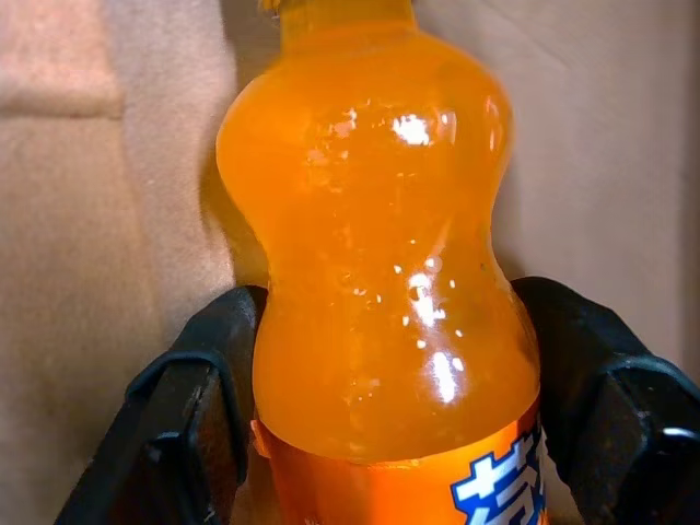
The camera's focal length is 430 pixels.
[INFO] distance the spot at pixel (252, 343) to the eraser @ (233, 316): No eraser visible
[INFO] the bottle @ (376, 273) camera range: 7.3cm
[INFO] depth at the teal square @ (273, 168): Not in view
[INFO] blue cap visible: Nope
